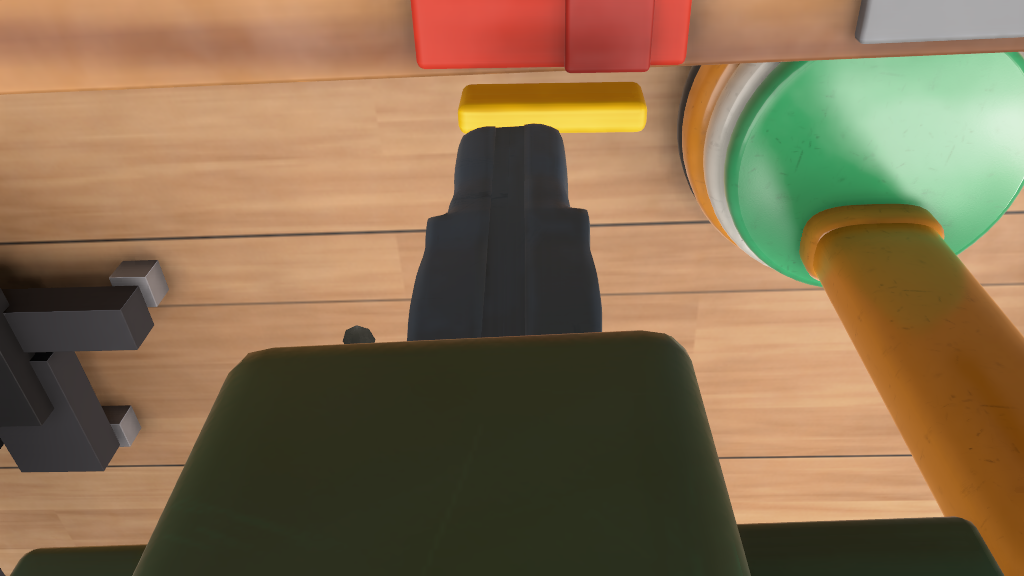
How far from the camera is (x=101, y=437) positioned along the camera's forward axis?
1.353 metres

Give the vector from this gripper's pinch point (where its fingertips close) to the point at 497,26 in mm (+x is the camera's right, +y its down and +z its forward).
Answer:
(-5, -63, 98)

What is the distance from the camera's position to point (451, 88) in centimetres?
106.2

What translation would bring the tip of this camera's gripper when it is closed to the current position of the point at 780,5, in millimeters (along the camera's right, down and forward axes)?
(96, -74, 108)

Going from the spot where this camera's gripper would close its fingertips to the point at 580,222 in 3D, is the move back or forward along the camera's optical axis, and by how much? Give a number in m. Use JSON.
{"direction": "back", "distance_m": 0.041}

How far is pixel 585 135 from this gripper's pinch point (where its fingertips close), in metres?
0.954

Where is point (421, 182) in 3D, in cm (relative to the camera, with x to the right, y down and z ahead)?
(-13.5, -15.8, 114.7)

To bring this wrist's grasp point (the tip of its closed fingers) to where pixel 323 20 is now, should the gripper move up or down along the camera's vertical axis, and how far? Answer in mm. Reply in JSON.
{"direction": "up", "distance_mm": 71}

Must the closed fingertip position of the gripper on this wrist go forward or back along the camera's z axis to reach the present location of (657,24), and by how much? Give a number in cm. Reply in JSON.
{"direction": "forward", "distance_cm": 9.6}

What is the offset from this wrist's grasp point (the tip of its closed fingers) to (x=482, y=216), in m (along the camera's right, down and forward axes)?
(-0.005, 0.015, -0.038)

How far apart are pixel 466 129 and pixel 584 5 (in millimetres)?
63

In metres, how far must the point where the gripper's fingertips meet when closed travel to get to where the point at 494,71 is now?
0.137

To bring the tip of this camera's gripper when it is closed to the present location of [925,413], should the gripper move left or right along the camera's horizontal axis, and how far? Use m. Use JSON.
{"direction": "right", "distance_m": 0.358}

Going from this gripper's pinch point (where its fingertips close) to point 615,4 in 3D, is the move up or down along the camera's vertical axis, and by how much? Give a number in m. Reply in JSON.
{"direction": "up", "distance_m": 0.067}

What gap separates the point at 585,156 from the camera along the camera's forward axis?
1114 millimetres

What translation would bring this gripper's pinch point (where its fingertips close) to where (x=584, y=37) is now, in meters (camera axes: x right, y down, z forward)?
(0.025, -0.058, 0.096)

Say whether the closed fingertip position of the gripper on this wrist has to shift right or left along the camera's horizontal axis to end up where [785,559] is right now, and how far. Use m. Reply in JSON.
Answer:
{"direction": "right", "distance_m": 0.021}

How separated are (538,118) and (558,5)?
5.2 cm

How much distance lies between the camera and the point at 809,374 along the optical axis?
1.337m

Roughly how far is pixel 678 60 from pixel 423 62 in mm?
90
